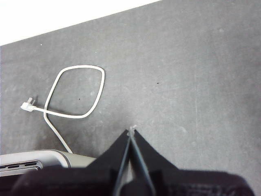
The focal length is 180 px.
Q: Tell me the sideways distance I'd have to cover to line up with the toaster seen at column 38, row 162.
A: About 14.2 centimeters left, I think.
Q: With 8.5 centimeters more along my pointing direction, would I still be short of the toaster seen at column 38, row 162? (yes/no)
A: yes
